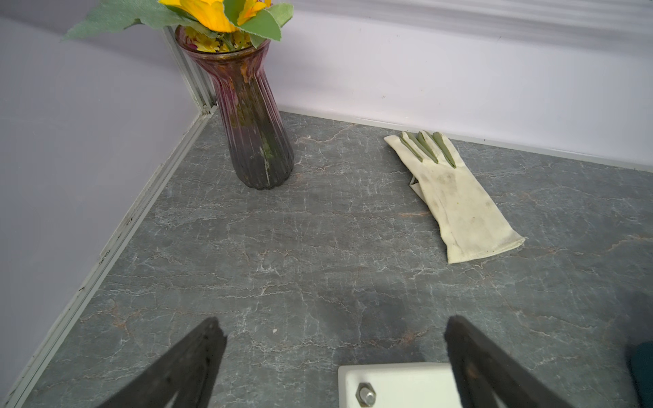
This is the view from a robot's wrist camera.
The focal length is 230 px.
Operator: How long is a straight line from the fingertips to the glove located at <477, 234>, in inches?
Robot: 14
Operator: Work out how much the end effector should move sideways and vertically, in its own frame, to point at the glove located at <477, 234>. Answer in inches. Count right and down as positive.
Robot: [9, 5]
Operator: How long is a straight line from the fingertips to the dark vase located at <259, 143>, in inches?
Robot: 11
